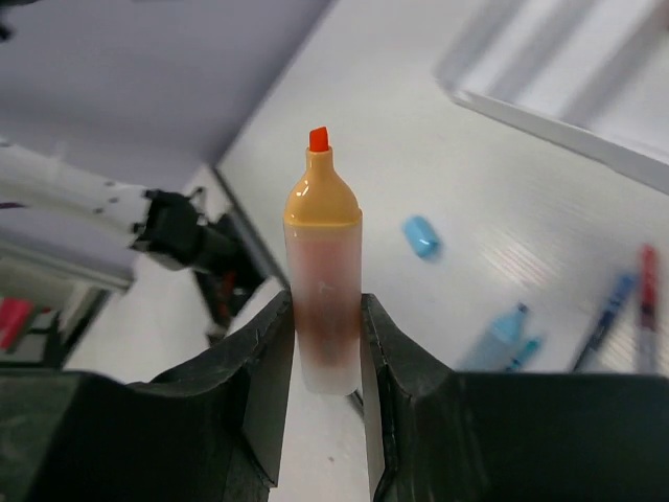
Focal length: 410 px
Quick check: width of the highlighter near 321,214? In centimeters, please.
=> 2.3 cm
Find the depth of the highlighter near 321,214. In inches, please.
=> 4.6 in
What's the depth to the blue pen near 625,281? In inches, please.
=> 10.6 in
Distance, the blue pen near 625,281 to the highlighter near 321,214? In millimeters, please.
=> 249 mm
